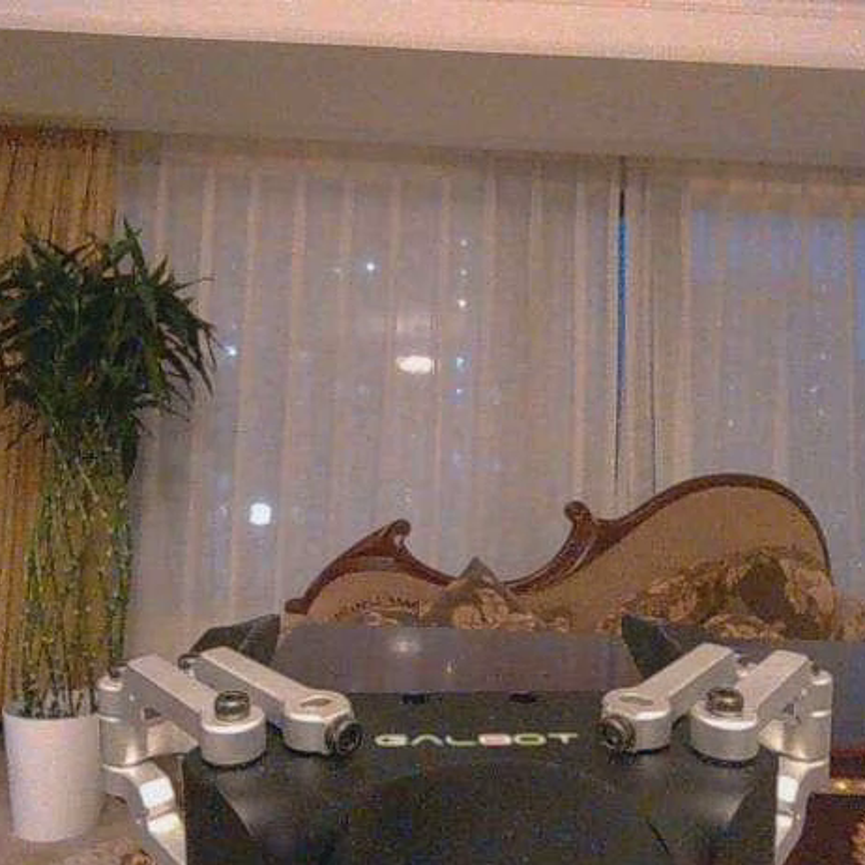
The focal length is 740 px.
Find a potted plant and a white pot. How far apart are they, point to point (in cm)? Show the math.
Potted plant: at (88, 336), depth ≈ 210.6 cm
White pot: at (57, 781), depth ≈ 204.9 cm
Offset across the image ≈ 125.8 cm
Depth offset = 210.6 - 204.9 = 5.7 cm
Distance = √(offset across the image² + depth offset²) = √(125.8² + 5.7²) = 125.9 cm
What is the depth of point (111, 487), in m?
2.228
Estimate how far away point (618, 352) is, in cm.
301.4
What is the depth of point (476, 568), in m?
2.111
